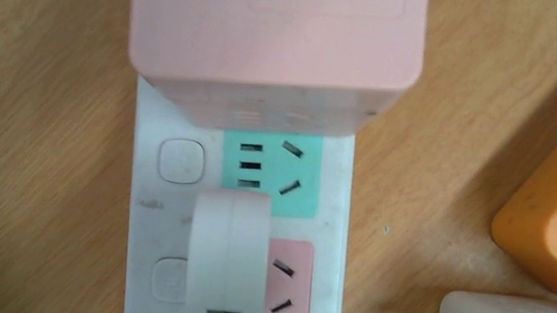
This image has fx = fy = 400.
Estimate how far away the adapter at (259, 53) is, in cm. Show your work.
True size ~ 5.7 cm
Edge pixels: (130, 53), (423, 53)
Apparent size = 423 - 130 = 293 px
Distance = focal length * true size / apparent size = 400 * 5.7 / 293 = 7.8 cm
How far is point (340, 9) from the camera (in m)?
0.08
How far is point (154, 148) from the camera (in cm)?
13.8
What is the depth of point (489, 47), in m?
0.16
